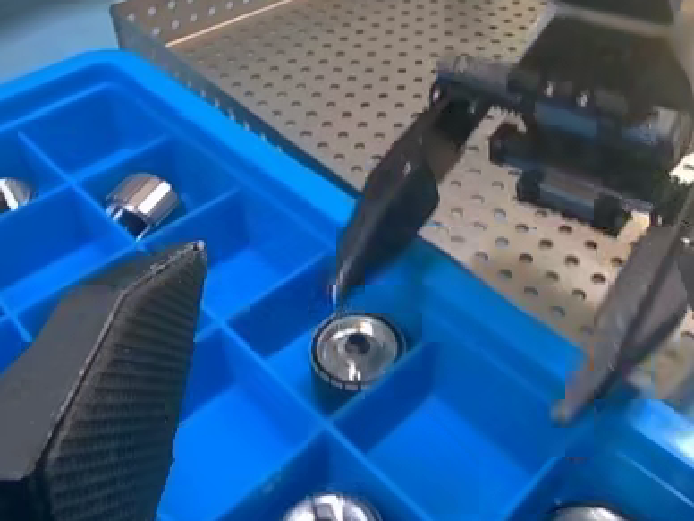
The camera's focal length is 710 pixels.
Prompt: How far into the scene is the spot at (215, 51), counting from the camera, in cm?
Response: 46.7

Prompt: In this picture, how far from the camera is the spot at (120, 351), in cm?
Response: 7.5

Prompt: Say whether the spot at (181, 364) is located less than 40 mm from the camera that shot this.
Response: No.

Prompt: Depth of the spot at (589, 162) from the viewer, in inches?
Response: 8.0

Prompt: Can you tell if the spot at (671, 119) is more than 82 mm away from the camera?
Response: Yes.

